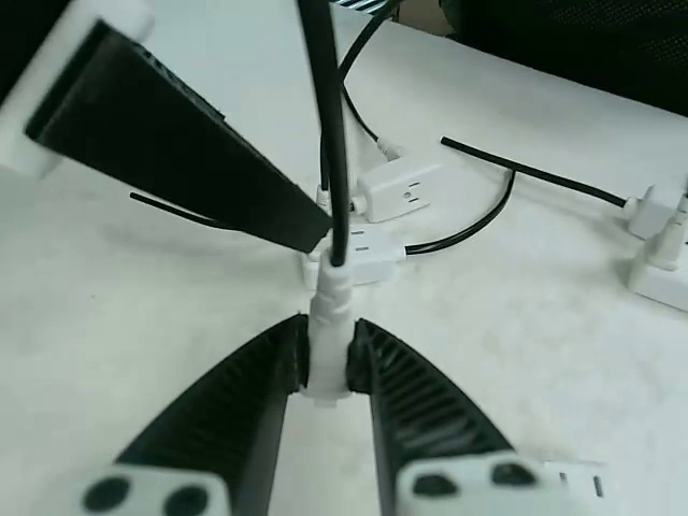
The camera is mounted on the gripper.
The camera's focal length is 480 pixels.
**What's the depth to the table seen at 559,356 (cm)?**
approximately 23.1 cm

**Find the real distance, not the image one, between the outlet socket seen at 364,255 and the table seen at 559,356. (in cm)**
approximately 10.6 cm

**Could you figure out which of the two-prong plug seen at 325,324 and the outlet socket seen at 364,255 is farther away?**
the outlet socket

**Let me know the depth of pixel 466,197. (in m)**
approximately 0.310 m

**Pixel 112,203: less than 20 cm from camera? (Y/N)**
N

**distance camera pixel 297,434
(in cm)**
approximately 20.3 cm

